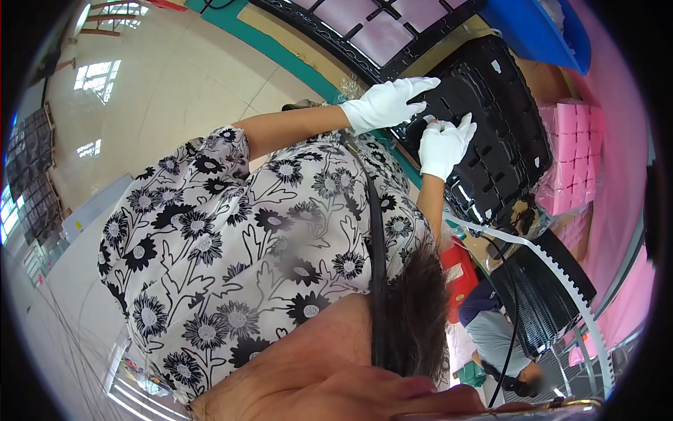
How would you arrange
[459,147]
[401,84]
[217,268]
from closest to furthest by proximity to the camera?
[217,268], [401,84], [459,147]

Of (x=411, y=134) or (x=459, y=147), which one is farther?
(x=411, y=134)

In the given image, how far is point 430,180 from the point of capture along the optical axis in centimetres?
32.4

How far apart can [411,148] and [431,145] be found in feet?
0.259

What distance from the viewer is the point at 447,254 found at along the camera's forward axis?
5.066 feet

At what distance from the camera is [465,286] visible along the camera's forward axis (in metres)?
1.319

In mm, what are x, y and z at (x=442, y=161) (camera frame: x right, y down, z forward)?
(173, -83, 307)

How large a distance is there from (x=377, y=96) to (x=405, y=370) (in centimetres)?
33.1

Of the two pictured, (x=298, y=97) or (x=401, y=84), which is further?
(x=298, y=97)

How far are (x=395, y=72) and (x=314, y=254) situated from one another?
32.2cm

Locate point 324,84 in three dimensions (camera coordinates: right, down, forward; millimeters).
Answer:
(-21, -276, 398)

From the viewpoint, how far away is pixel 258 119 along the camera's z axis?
0.272 meters

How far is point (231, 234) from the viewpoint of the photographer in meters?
0.112

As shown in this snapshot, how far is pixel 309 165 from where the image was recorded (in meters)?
0.164

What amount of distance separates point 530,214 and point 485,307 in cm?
81.9

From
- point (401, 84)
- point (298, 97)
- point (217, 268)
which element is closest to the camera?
point (217, 268)

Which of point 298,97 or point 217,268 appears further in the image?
point 298,97

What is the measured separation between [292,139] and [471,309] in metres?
1.447

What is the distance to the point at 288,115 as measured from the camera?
28.2 centimetres

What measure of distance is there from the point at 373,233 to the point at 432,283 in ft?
0.232

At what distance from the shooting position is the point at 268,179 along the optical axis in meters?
0.143

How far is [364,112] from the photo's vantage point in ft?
0.967

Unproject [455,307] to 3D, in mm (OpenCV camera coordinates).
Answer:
(825, 639, 1208)
